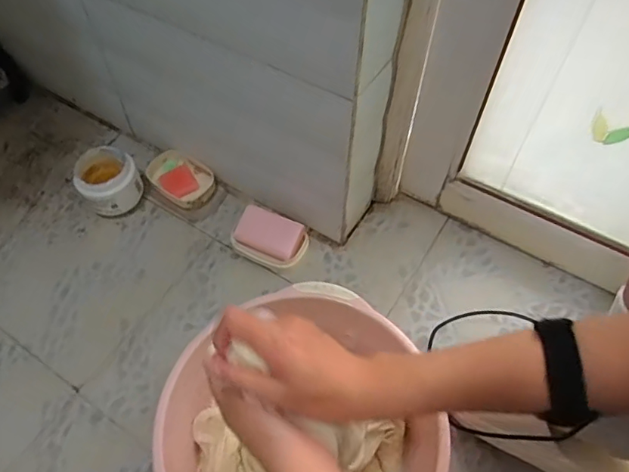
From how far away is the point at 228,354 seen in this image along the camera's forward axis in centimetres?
37.4

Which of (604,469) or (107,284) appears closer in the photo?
(604,469)

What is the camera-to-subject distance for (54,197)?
0.910 meters

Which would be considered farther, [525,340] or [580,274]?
[580,274]

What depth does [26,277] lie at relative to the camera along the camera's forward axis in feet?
2.681

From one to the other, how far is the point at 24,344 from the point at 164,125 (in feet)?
1.398

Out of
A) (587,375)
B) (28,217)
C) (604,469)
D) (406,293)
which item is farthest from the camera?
(28,217)

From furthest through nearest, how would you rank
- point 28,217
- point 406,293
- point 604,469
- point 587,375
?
point 28,217, point 406,293, point 604,469, point 587,375

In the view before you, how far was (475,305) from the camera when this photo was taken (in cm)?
77.6

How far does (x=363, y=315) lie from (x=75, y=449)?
42.0 centimetres

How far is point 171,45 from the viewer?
71.1 cm

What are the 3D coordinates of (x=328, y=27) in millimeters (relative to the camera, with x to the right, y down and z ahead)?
(14, -223, 550)

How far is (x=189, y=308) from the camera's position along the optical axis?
77.1cm

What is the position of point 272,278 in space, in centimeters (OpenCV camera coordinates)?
(-6.7, 6.8, 80.7)

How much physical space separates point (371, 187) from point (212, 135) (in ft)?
0.906

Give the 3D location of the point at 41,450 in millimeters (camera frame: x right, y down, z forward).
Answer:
(-363, 285, 658)

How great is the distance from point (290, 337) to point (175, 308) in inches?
17.59

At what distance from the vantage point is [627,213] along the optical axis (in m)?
0.694

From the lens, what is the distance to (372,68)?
64.2 cm

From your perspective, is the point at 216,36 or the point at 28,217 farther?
the point at 28,217

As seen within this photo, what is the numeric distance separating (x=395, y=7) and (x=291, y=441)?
471mm

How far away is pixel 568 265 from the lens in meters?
0.810

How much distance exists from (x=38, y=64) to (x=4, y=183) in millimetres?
255
